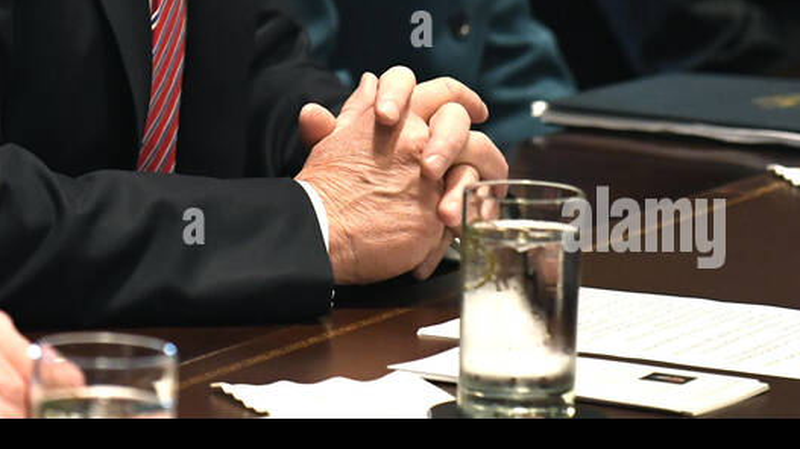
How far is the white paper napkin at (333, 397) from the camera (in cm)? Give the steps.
Endpoints: (222, 394), (452, 394)
Actual span ≈ 14.3 cm
Span in pixels = 452 - 222 = 230 px
Focal length ≈ 2270 px
Distance = focal length · actual span / span in pixels = 2270 · 14.3 / 230 = 141.1 cm
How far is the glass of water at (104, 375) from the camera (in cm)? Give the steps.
Endpoints: (31, 376), (178, 375)
Actual span ≈ 8.0 cm
Span in pixels = √((178 - 31)² + (376 - 375)²) = 147 px
Distance = focal length · actual span / span in pixels = 2270 · 8.0 / 147 = 123.5 cm
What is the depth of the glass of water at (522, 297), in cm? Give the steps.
Endpoints: (525, 180), (506, 418)
Actual span ≈ 14.5 cm
Span in pixels = √((525 - 506)² + (418 - 180)²) = 239 px
Distance = focal length · actual span / span in pixels = 2270 · 14.5 / 239 = 137.7 cm
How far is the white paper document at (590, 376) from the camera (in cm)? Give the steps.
Endpoints: (416, 359), (743, 402)
Actual span ≈ 20.8 cm
Span in pixels = √((743 - 416)² + (402 - 359)²) = 330 px
Distance = focal length · actual span / span in pixels = 2270 · 20.8 / 330 = 143.1 cm
